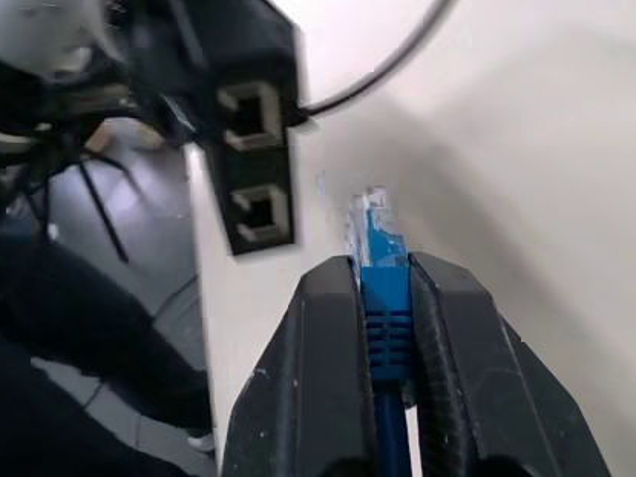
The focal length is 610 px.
What is the distance between the spot at (54,123) and the spot at (258,453), measured point to point (millimeters)? Leave out the unit.
Answer:
286
distance from the spot at (426,434) to the spot at (554,261) (millimeters)? Leave out the unit.
Answer:
161
Could you estimate how much farther the spot at (610,382) is from the camera than the spot at (258,453) (millimeters)? Leave out the unit.
Answer:
116
Estimate how far from the lens the spot at (253,440) is. [millimeters] Leave out the unit.
Answer:
64
Find the distance between the spot at (489,235) and the camera. [millimeters] Leave out the unit.
Answer:
243
Estimate the real-world distance between the spot at (610,382) and the spot at (253,440). [millimeters] Leave out the unit.
Answer:
149
For the spot at (554,261) and the spot at (426,434), whose distance to the camera is larger?
Answer:
spot at (554,261)
Depth estimate for the spot at (54,123), please. [millimeters] Leave out the unit.
Answer:
305
